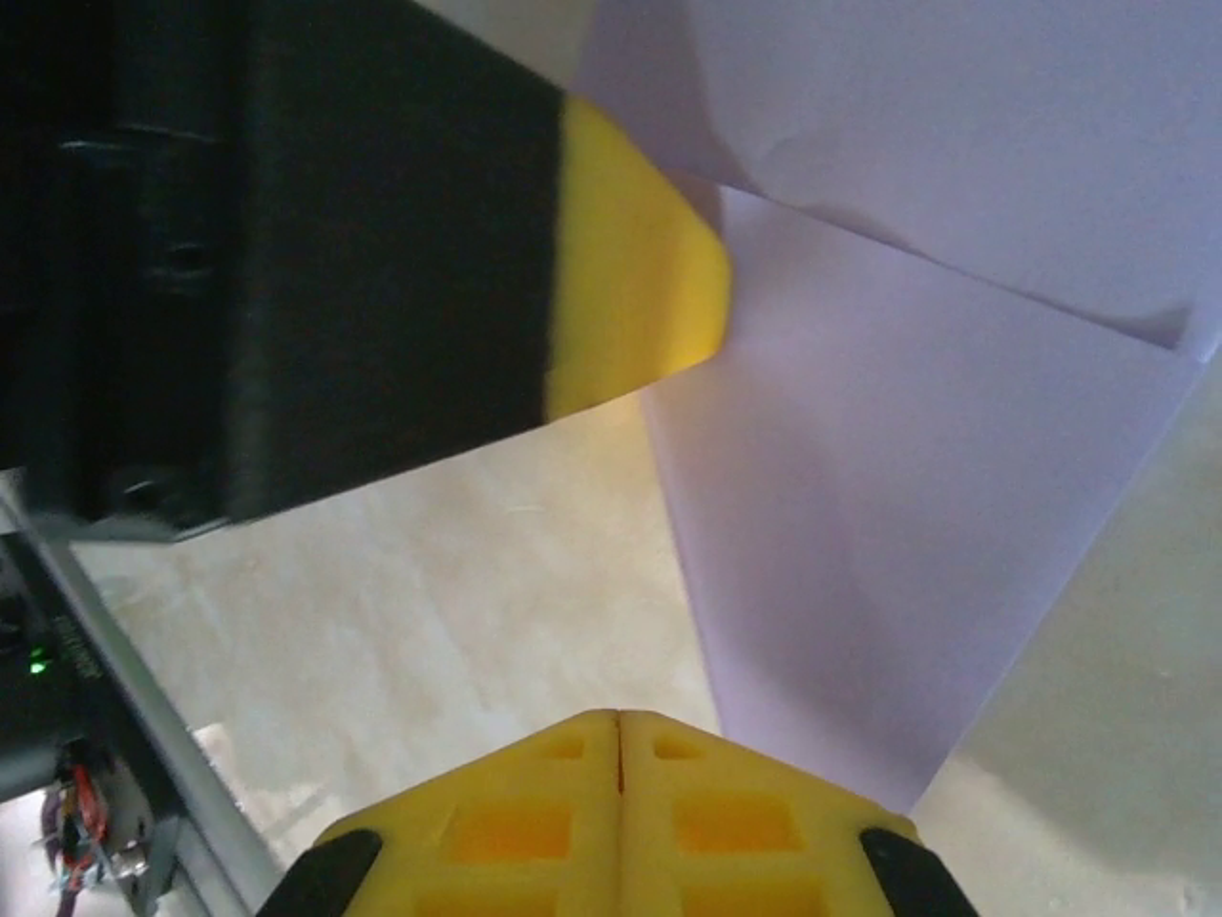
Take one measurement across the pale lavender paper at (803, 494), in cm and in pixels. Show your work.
Physical span ≈ 6.1 cm
Opposite edges: (655, 439), (1059, 590)
Apparent span = √((1059 - 655)² + (590 - 439)²) = 431 px
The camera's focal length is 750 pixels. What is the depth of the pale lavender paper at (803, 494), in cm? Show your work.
Depth = focal length × physical span / apparent span = 750 × 6.1 / 431 = 10.6 cm
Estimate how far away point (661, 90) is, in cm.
11.6
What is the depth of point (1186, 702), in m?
0.083
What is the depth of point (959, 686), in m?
0.099
